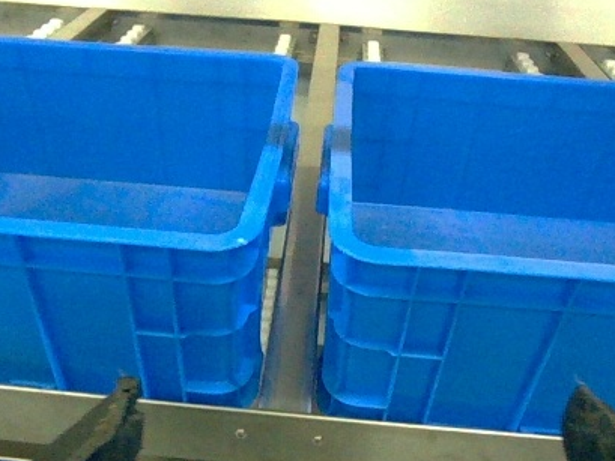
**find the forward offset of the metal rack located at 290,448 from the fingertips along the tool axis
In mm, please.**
247

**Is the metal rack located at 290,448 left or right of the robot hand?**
left

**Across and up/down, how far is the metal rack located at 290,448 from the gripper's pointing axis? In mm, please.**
14 left, 268 down

